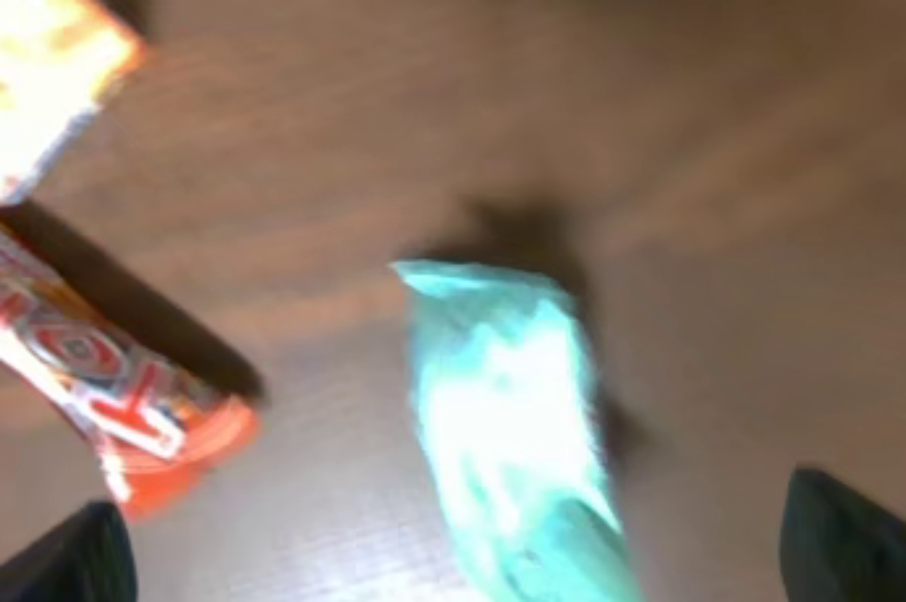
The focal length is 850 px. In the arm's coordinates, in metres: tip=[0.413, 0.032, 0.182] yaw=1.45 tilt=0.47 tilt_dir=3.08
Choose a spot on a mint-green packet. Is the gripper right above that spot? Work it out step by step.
Mint-green packet: at (501, 359)
Going straight down, the gripper lands at: (450, 384)
Offset right in the image ~ 0.014 m
Offset up in the image ~ 0.008 m
Image right, in the arm's axes = (cos(yaw), sin(yaw)) = (cos(1.45), sin(1.45)) = (0.121, 0.993)
Image up, in the arm's axes = (-sin(yaw), cos(yaw)) = (-0.993, 0.121)
Move = offset right * image right + offset up * image up = 0.014 * (0.121, 0.993) + 0.008 * (-0.993, 0.121) = (-0.006, 0.015) m
Goal = tip + move = (0.413, 0.032) + (-0.006, 0.015) = (0.407, 0.047) m
Distance to move = sqrt((-0.006)**2 + 0.015**2) = 0.016 m
Lined up (within 0.02 m)? 0.016 < 0.02, so yes
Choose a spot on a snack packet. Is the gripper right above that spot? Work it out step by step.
Snack packet: at (158, 425)
Going straight down, the gripper lands at: (450, 384)
Offset right in the image ~ -0.088 m
Offset up in the image ~ -0.014 m
Image right, in the arm's axes = (cos(yaw), sin(yaw)) = (cos(1.45), sin(1.45)) = (0.121, 0.993)
Image up, in the arm's axes = (-sin(yaw), cos(yaw)) = (-0.993, 0.121)
Move = offset right * image right + offset up * image up = -0.088 * (0.121, 0.993) + (-0.014) * (-0.993, 0.121) = (0.003, -0.089) m
Goal = tip + move = (0.413, 0.032) + (0.003, -0.089) = (0.416, -0.057) m
Distance to move = sqrt(0.003**2 + (-0.089)**2) = 0.089 m
Lined up (within 0.02 m)? 0.089 >= 0.02, so no
